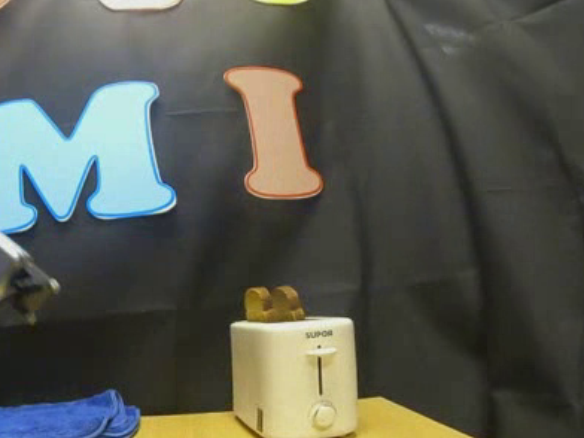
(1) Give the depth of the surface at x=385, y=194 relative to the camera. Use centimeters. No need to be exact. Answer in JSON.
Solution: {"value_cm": 90}
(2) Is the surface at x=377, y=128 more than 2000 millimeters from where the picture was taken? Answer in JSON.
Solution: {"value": false}
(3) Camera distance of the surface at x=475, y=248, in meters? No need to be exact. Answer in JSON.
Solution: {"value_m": 0.83}
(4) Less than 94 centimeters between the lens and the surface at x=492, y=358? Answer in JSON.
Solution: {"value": true}
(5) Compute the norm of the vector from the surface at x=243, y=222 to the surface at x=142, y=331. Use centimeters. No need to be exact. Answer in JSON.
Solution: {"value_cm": 27}
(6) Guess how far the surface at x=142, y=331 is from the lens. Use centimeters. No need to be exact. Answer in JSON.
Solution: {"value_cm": 71}
